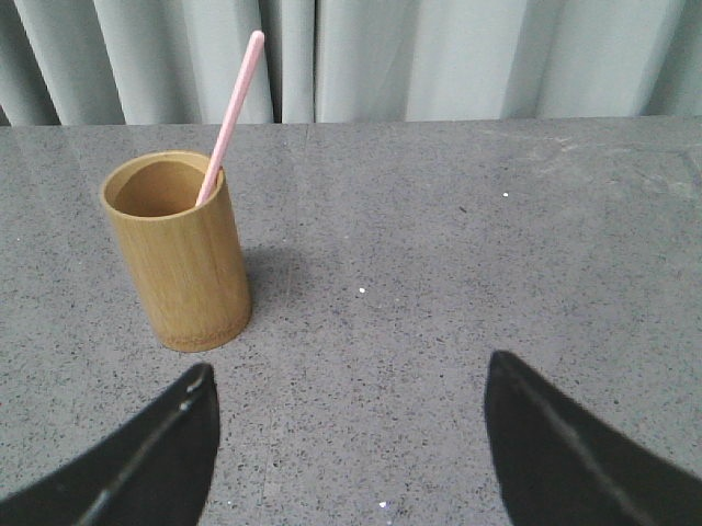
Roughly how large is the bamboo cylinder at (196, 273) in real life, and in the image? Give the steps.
True size ≈ 14.9 cm
Opposite edges: (150, 153), (223, 343)
Apparent size = √((223 - 150)² + (343 - 153)²) = 204 px
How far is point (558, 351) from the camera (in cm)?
40.8
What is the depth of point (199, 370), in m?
0.108
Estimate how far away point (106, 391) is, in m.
0.385
